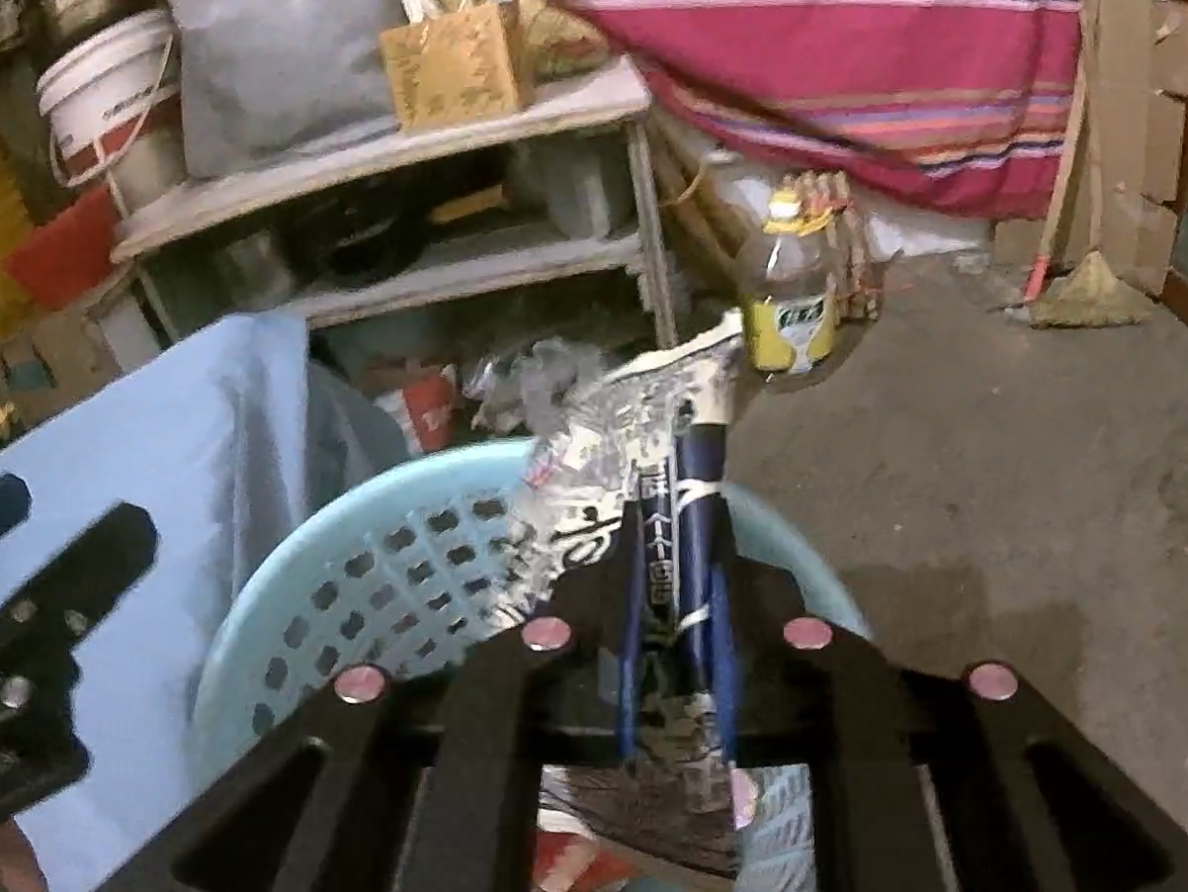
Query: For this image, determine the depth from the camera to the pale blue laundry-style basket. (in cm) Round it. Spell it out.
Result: Twenty-five centimetres
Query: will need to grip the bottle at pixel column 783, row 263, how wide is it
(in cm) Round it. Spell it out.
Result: Fifteen centimetres
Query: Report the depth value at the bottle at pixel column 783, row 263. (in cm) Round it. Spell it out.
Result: Ninety-five centimetres
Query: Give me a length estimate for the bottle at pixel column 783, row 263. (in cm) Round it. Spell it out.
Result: Thirty-one centimetres
